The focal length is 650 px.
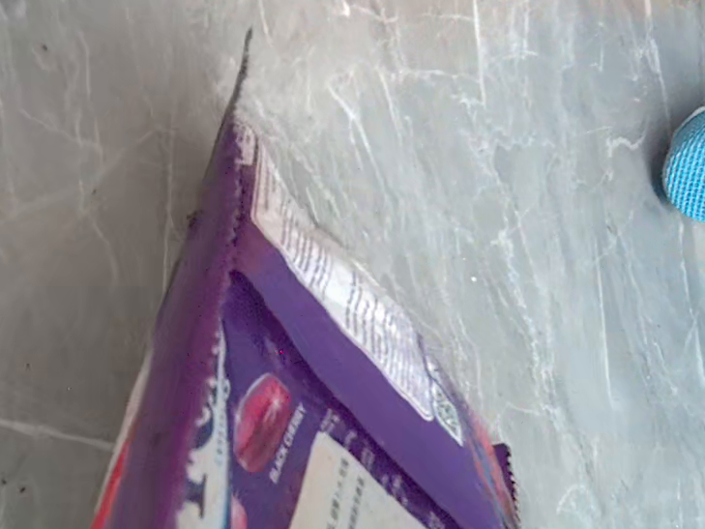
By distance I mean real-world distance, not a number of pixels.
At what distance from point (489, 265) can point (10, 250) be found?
0.575 feet

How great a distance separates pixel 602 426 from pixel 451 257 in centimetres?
10.3

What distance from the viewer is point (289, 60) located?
0.691ft

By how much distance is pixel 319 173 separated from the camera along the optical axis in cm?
21.3

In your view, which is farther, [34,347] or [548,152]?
[548,152]

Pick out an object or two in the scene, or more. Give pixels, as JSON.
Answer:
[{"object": "purple pack", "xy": [308, 494]}]

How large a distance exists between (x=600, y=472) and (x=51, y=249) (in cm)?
23.5

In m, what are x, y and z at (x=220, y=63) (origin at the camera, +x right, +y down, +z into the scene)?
(-0.041, -0.056, 0.193)

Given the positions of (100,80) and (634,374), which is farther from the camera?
(634,374)

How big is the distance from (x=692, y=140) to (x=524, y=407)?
140 millimetres

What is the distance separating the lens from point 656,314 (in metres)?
0.332

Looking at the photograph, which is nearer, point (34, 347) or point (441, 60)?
point (34, 347)

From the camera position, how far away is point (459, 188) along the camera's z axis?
0.256 metres

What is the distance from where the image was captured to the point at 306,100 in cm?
21.3

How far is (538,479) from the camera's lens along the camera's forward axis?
0.264 m

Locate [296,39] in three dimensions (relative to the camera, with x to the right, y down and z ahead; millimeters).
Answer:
(-20, -68, 214)

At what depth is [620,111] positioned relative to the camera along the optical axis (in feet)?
1.104

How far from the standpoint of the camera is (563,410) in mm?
279
